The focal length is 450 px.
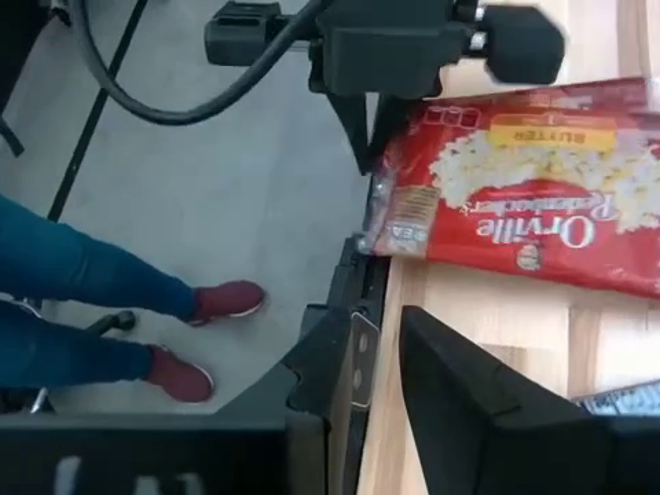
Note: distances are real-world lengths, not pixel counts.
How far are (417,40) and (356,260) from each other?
132 millimetres

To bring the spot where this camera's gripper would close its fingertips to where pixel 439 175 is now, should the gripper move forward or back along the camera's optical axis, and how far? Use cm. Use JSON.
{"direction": "forward", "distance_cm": 13.9}

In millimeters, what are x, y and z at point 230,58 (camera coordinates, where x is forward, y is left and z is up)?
(223, 50, 95)

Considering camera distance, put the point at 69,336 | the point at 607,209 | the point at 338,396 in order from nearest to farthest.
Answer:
1. the point at 338,396
2. the point at 607,209
3. the point at 69,336

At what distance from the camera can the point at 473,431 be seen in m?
0.06

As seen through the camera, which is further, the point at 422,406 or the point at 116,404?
the point at 116,404

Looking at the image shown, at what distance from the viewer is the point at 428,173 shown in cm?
25.1

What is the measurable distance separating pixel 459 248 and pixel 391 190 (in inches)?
2.07

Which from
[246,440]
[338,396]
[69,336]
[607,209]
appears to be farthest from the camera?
[69,336]

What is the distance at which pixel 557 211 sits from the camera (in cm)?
22.1

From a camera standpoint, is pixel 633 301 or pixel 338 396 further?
pixel 633 301

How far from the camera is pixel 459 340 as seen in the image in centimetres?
8.5

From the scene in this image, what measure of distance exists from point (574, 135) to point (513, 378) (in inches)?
7.94

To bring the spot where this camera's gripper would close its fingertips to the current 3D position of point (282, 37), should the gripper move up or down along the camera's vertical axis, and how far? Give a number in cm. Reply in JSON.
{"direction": "up", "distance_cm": 11.4}

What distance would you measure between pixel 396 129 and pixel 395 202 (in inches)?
1.67

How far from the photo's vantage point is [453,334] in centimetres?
8.8

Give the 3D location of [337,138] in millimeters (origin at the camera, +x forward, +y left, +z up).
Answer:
(1322, -23, 323)

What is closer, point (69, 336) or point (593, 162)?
point (593, 162)

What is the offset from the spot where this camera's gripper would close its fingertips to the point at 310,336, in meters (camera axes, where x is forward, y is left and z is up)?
(-0.024, 0.014, 0.002)

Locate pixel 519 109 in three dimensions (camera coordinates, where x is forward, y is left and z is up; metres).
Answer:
(0.240, -0.102, 0.074)

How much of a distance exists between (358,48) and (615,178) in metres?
0.14

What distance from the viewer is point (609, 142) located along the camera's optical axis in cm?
22.2

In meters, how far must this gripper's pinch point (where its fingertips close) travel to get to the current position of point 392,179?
0.16

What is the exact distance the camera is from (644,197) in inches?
8.32

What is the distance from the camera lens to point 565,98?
9.17 inches

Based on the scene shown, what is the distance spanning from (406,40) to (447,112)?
0.07 meters

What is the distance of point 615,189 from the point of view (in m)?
0.22
